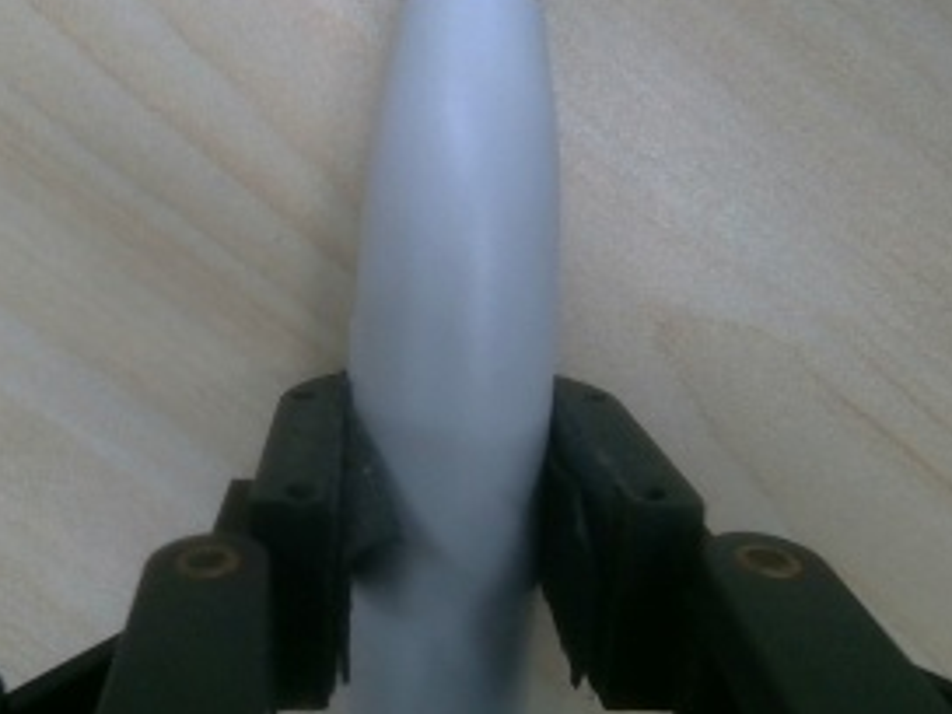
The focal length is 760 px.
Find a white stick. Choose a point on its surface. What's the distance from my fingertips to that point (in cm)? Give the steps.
Where the fingertips would meet: pixel (429, 429), depth ≈ 11.2 cm
White stick: pixel (456, 295), depth ≈ 8.1 cm
Ahead = object depth - fingertip depth = 8.1 - 11.2 = -3.1 cm
Right of the fingertips ≈ 0.0 cm
Down from the fingertips ≈ -1.6 cm
Straight-line distance = √(ahead² + right² + down²) = √((-3.1)² + 0.0² + (-1.6)²) = 3.5 cm
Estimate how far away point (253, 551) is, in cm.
7.1
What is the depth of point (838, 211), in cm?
10.7
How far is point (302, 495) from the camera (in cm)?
7.4
